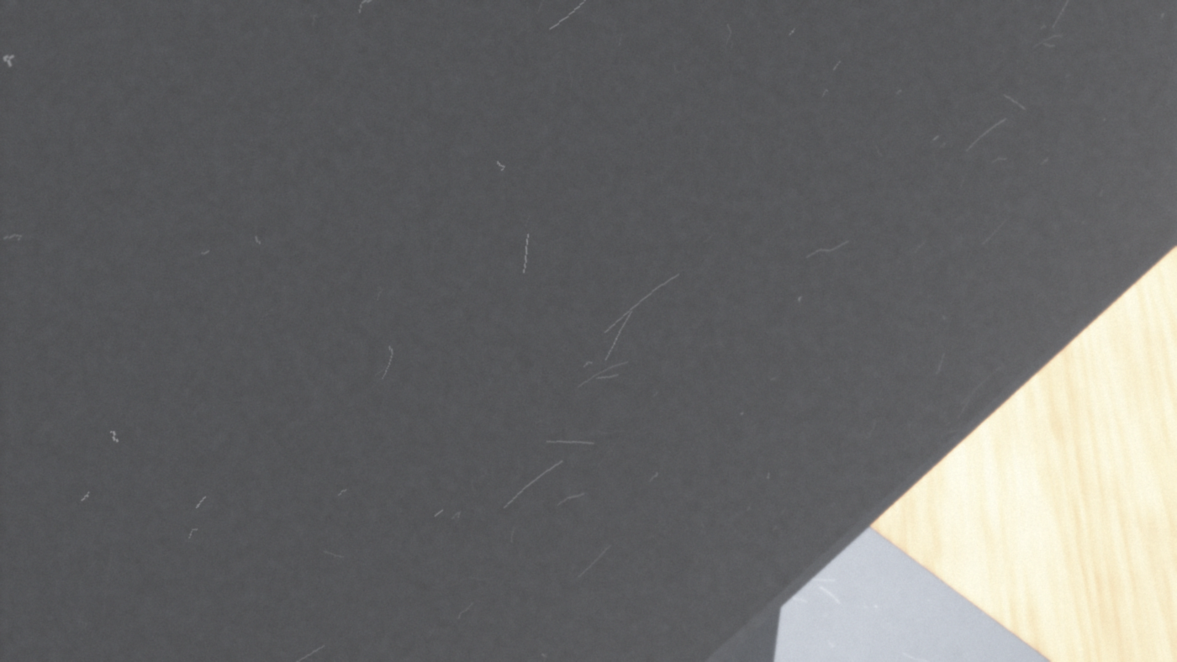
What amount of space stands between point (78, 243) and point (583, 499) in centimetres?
15.8

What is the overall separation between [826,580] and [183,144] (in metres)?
0.413

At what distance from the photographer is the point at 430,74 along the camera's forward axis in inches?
8.68

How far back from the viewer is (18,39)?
0.169m

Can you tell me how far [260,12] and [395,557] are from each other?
4.92 inches

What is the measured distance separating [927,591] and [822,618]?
0.135 feet

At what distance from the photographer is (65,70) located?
17.6 cm

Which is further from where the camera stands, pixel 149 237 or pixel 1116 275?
pixel 1116 275

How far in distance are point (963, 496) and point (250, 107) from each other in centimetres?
45.6

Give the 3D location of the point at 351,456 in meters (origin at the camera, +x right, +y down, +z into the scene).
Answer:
(-0.040, 0.021, 0.258)

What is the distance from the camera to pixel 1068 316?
0.509 metres

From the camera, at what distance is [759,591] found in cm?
43.8

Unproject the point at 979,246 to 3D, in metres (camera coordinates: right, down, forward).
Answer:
(0.107, -0.023, 0.415)

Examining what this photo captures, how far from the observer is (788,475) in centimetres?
40.5

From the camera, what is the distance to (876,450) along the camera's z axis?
1.459 feet

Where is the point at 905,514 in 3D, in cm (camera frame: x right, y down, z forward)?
(12.4, 7.2, 59.6)

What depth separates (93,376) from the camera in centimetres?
20.5

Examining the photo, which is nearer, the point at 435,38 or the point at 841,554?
the point at 435,38

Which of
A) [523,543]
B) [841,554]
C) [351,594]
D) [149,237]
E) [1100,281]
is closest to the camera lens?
[149,237]

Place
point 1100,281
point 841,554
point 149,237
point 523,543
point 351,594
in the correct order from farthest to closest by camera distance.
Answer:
point 841,554 → point 1100,281 → point 523,543 → point 351,594 → point 149,237

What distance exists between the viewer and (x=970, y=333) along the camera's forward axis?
44.8 cm

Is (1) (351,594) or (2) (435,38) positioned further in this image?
(1) (351,594)

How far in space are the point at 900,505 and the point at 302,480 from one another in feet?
1.278
